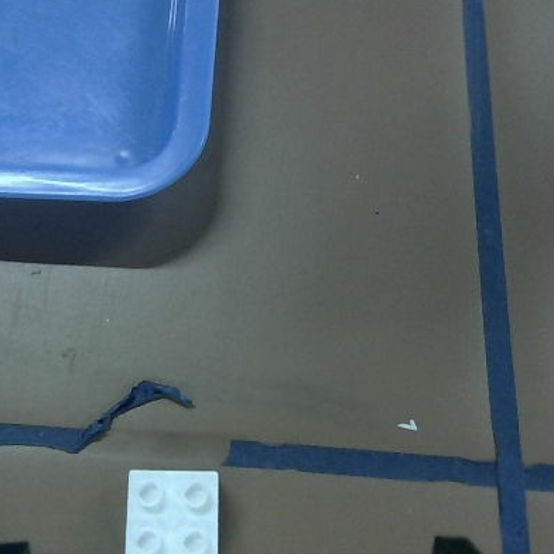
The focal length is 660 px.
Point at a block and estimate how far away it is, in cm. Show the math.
Location: (171, 503)
Edges: (128, 518), (217, 519)
Size in the image = sqrt((217 - 128)^2 + (519 - 518)^2) = 89 px
Physical size: about 3.1 cm
Distance from the camera = focal length * physical size / size in the image = 660 * 3.1 / 89 = 23.0 cm
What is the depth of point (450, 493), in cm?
24.3
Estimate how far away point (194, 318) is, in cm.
26.9
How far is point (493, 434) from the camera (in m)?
0.249
